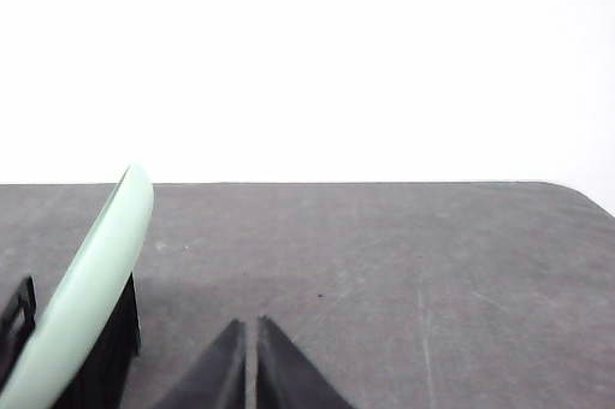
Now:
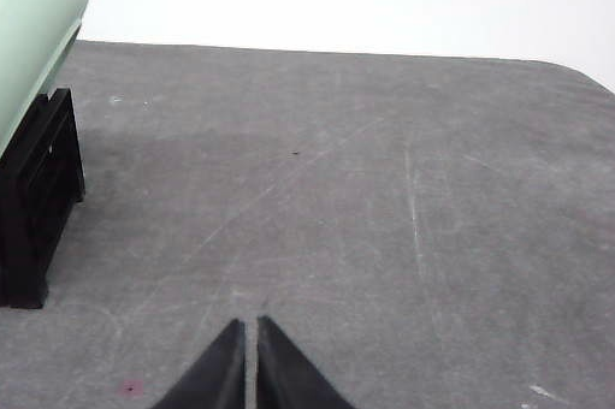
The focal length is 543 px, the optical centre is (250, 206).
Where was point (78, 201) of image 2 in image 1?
[136, 355]
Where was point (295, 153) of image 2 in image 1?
[320, 295]
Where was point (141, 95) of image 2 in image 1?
[182, 239]
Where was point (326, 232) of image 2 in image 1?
[350, 380]
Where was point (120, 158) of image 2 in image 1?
[168, 307]
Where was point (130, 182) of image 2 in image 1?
[178, 333]
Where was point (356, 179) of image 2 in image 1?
[375, 322]
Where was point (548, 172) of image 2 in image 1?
[548, 307]
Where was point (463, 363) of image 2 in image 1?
out of view
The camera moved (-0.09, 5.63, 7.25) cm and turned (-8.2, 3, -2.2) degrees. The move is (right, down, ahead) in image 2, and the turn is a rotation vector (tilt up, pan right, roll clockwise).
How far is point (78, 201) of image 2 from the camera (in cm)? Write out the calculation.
Match in image 1: (136, 355)
Lens distortion: small
Without the rotation = (136, 355) rotated by (8.2, -3, 2.2) degrees = (105, 270)
Parallax in y = 270 - 201 = 69 px
Pixels from centre = 270 - 206 = 64 px
Depth = (focal length * move down - pixels from centre * move ahead) / parallax = (543 * 5.63 - 64 * 7.25) / 69 = (3057.09 - 464) / 69 = 2593.09 / 69 = 37.6 cm
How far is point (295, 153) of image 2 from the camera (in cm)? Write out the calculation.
Match in image 1: (320, 295)
Lens distortion: small
Without the rotation = (320, 295) rotated by (8.2, -3, 2.2) degrees = (289, 218)
Parallax in y = 218 - 153 = 65 px
Pixels from centre = 218 - 206 = 12 px
Depth = (focal length * move down - pixels from centre * move ahead) / parallax = (543 * 5.63 - 12 * 7.25) / 65 = (3057.09 - 87) / 65 = 2970.09 / 65 = 45.7 cm
